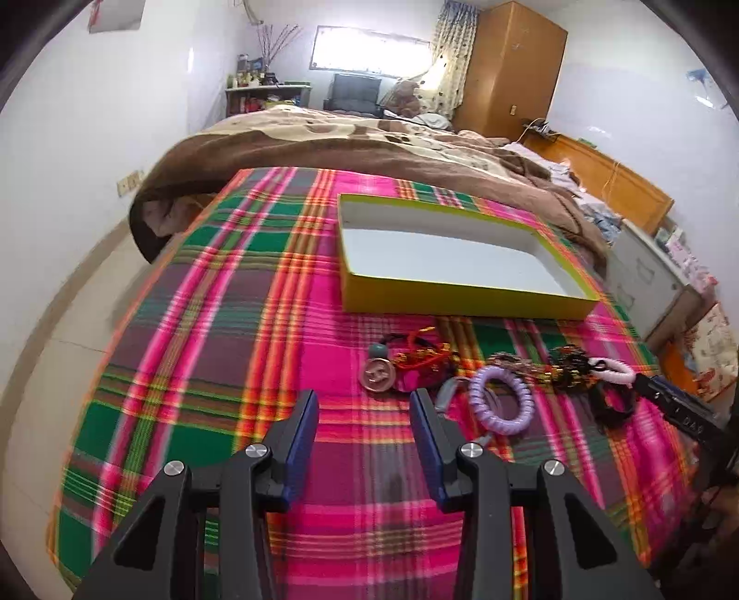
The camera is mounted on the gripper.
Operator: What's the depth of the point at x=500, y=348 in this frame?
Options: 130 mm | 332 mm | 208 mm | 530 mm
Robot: 208 mm
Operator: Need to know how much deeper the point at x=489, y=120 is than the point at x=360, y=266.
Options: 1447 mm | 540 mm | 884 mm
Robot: 1447 mm
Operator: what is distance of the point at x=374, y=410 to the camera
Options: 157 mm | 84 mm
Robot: 157 mm
